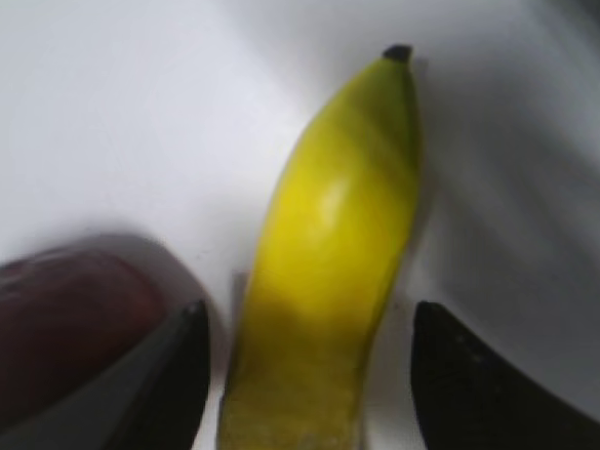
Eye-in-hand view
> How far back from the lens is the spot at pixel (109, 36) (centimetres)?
10.8 centimeters
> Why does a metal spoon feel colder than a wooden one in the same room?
Metal conducts heat away from your hand faster than wood does.
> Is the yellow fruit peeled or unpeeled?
It looks unpeeled.
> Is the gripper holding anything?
It doesn't appear to be, though the view is blurry.
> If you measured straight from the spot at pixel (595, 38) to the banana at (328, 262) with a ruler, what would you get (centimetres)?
6.8 centimeters
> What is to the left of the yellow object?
A dark red, rounded object.
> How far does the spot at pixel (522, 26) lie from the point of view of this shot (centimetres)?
9.9 centimeters
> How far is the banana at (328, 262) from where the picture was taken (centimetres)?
9.2 centimeters
